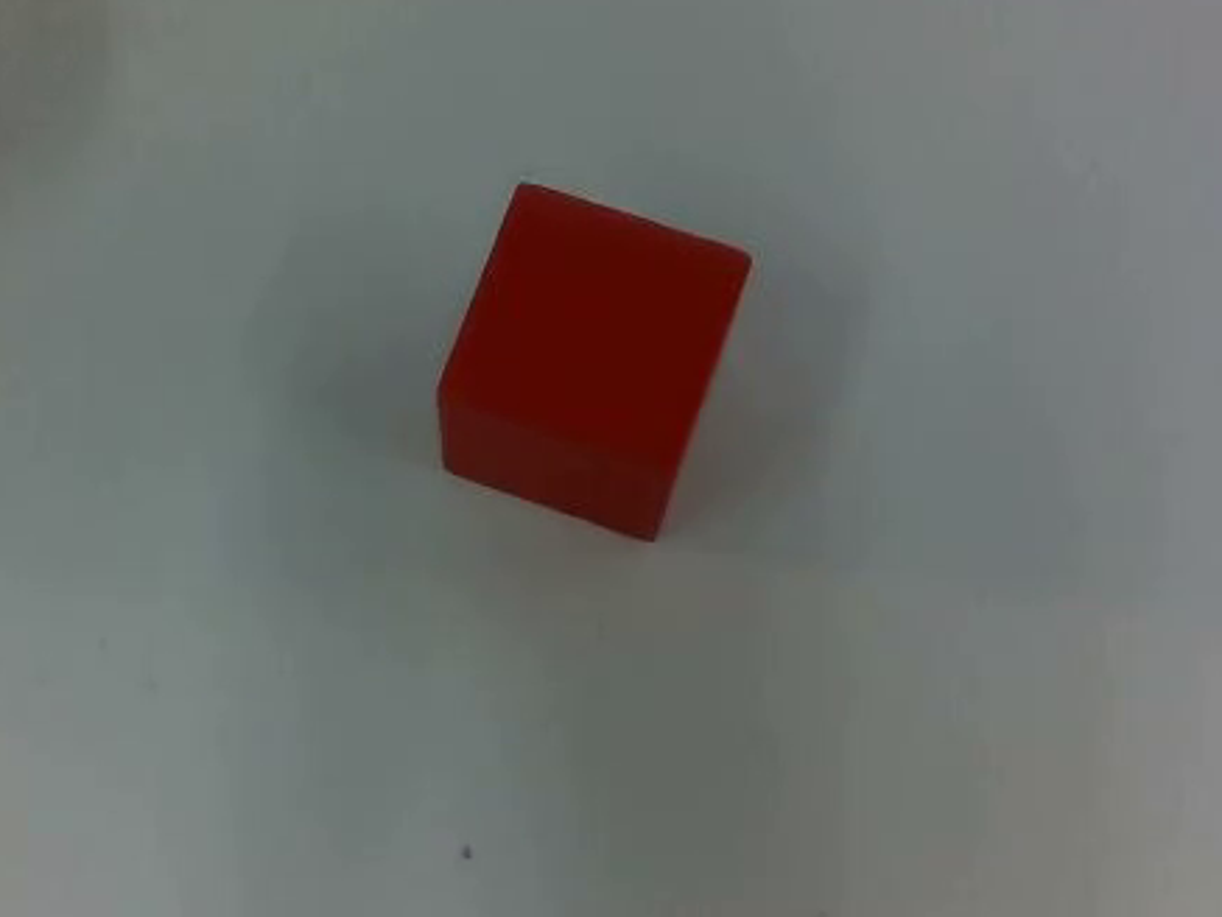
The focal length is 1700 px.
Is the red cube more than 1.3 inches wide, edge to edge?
yes
